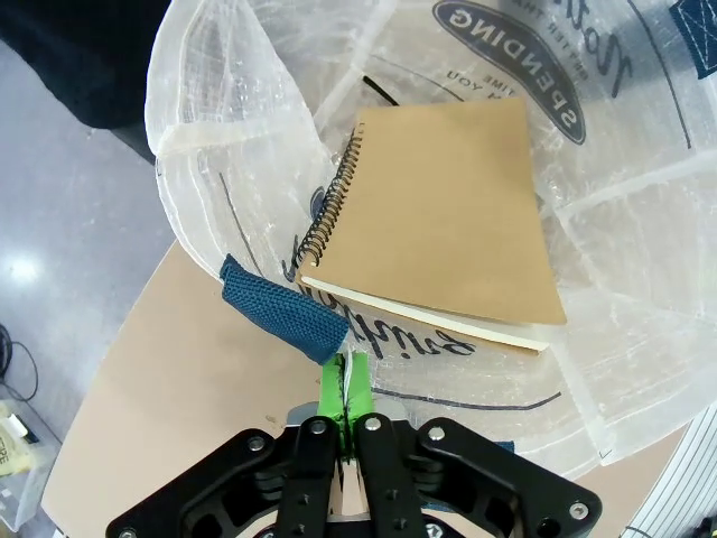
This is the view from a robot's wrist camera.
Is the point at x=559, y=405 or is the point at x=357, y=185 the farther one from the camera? point at x=357, y=185
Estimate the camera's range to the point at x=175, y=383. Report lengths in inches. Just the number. 13.9
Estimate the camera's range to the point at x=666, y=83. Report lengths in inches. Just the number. 5.5
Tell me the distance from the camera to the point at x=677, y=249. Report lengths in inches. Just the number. 6.5
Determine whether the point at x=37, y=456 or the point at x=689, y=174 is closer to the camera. point at x=689, y=174
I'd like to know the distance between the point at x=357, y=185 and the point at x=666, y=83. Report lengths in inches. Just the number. 7.5
